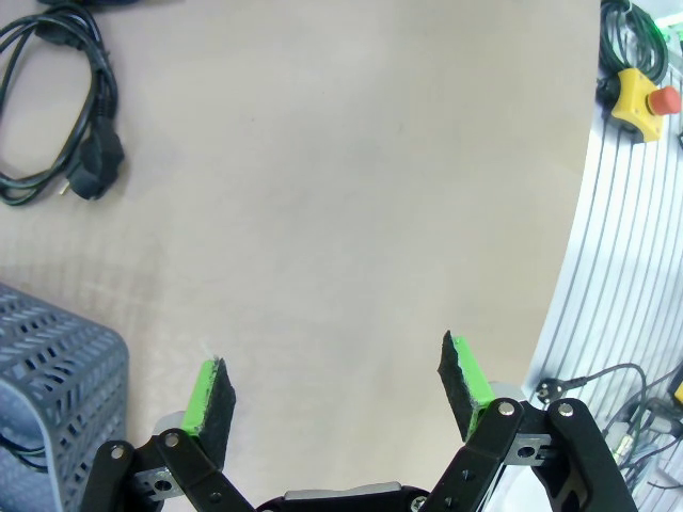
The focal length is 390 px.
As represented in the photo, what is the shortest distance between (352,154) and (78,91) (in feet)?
0.703

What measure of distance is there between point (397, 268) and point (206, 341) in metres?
0.142

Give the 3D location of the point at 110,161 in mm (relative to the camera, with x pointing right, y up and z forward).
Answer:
(-146, 63, 209)

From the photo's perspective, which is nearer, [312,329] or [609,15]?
[312,329]

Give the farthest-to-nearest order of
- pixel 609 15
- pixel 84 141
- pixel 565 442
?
pixel 609 15 > pixel 84 141 > pixel 565 442

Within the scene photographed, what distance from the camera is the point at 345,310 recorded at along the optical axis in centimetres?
26.2

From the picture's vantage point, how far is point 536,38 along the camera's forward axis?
25.1 cm

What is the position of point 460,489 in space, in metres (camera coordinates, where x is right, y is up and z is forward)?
(0.025, -0.048, 0.069)

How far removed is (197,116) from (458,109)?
0.181m

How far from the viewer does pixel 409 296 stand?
265 millimetres

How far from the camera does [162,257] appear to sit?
0.806ft

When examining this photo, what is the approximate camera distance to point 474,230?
0.264m

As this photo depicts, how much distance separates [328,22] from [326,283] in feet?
0.601

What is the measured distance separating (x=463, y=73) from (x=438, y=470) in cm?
31.6

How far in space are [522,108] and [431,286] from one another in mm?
154

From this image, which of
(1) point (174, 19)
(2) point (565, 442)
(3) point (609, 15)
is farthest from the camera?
(3) point (609, 15)

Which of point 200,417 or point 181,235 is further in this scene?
point 181,235

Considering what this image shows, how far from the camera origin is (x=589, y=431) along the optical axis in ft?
0.259

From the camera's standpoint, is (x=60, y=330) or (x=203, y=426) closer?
(x=203, y=426)

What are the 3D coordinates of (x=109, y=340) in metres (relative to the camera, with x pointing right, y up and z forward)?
(-0.163, -0.055, 0.234)

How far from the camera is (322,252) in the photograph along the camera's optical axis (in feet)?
0.839

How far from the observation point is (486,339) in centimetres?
27.6

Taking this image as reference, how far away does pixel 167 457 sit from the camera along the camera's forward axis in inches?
3.29
